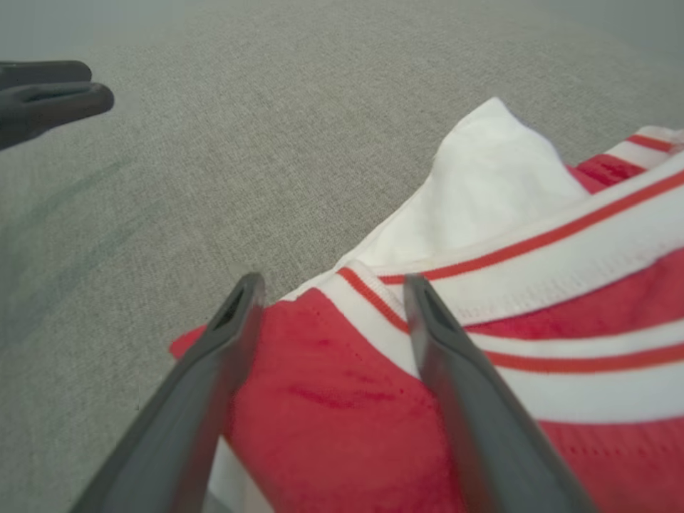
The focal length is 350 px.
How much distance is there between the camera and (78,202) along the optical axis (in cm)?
17.8

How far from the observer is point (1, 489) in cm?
11.0

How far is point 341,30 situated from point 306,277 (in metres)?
0.221

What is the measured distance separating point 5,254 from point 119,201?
0.068 m

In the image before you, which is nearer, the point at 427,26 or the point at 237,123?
the point at 237,123

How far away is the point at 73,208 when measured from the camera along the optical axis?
17.6 cm

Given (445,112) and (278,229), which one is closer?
(278,229)

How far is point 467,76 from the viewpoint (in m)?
0.216

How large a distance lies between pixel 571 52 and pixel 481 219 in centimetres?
21.4

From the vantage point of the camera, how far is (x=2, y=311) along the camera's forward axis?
151 millimetres

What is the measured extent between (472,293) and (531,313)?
1.5 centimetres

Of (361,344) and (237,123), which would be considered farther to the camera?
(237,123)

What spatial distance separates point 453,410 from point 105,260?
157 mm

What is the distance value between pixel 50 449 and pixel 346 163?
0.166 m

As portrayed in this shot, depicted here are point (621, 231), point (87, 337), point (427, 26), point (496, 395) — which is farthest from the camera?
point (427, 26)

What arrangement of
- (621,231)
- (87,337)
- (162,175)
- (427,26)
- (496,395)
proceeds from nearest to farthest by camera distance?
(496,395), (621,231), (87,337), (162,175), (427,26)

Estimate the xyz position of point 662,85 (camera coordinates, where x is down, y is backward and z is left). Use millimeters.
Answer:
(-103, -214, -195)

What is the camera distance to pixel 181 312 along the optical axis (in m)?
0.134

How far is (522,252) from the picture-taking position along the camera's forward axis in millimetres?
98

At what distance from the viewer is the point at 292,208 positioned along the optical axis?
6.23 inches

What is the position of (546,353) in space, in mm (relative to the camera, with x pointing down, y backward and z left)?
(24, -88, -50)

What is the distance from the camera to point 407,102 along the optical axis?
0.659 feet

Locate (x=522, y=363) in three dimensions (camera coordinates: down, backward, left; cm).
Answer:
(2.6, -8.8, -4.4)
